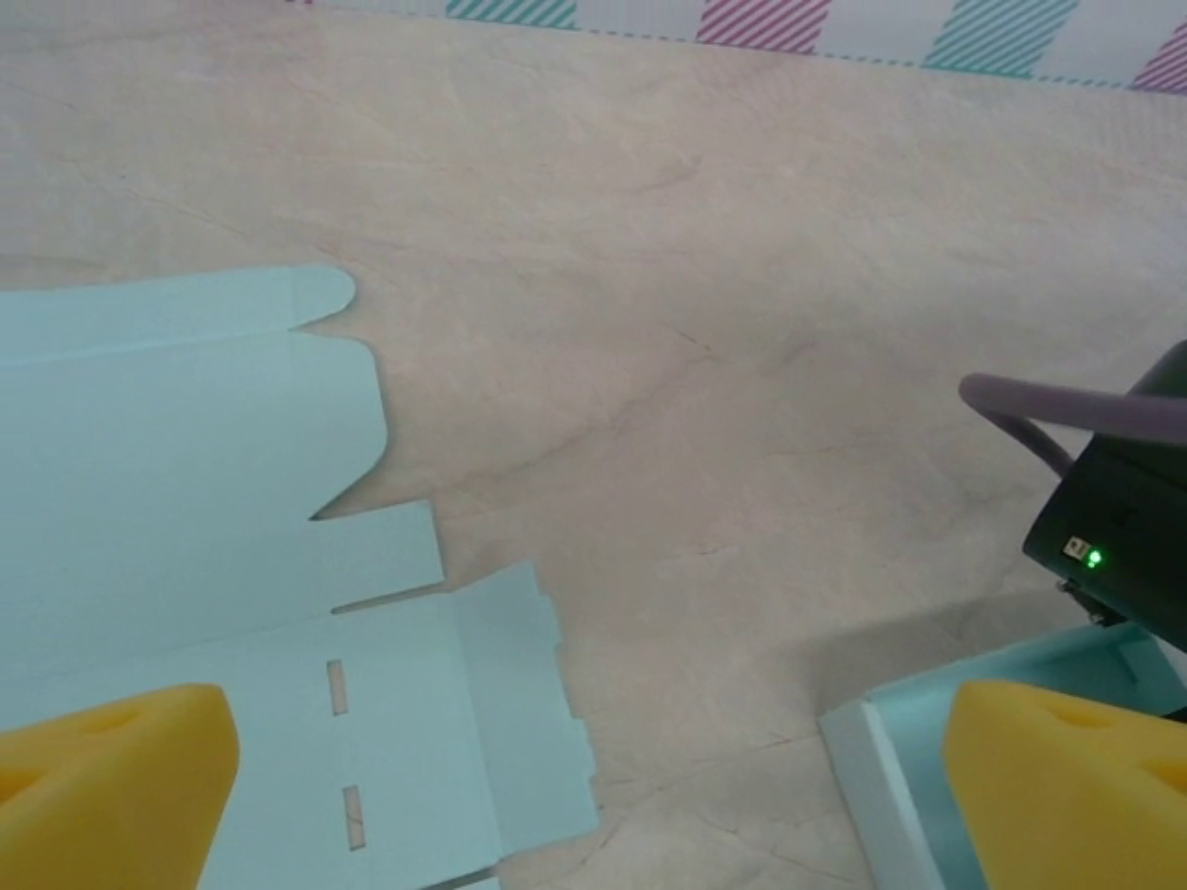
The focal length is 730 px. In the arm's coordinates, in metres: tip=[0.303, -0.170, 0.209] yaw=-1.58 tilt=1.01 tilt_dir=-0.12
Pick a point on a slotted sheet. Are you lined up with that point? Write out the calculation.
Slotted sheet: pixel (186, 501)
Where the gripper would land if it went straight down: (498, 828)
Error right in the image ≈ -0.132 m
Error up in the image ≈ 0.118 m
Image right, in the arm's axes = (cos(yaw), sin(yaw)) = (cos(-1.58), sin(-1.58)) = (-0.009, -1.000)
Image up, in the arm's axes = (-sin(yaw), cos(yaw)) = (1.000, -0.009)
Move = error right × image right + error up × image up = -0.132 × (-0.009, -1.000) + 0.118 × (1.000, -0.009) = (0.119, 0.131) m
Goal = tip + move = (0.303, -0.170) + (0.119, 0.131) = (0.422, -0.039) m
Distance to move = √(0.119² + 0.131²) = 0.177 m
Lined up (within 0.02 m)? 0.177 ≥ 0.02, so no
